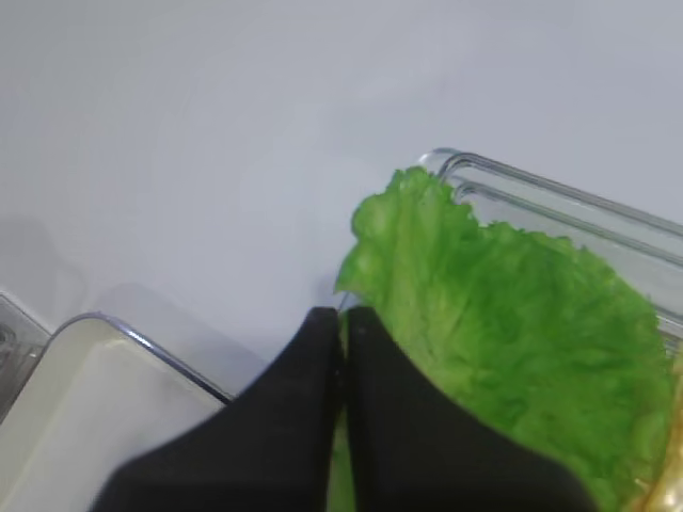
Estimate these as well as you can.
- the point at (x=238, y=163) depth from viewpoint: 12.5 in
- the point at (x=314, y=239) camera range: 11.2 in
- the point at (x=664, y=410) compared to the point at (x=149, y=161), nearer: The point at (x=664, y=410)
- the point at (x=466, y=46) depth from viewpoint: 11.5 in
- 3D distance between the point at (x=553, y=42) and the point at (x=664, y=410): 7.4 in
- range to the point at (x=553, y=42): 10.9 in
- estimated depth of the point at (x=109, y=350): 12.0 in
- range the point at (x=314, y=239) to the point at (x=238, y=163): 3.0 in
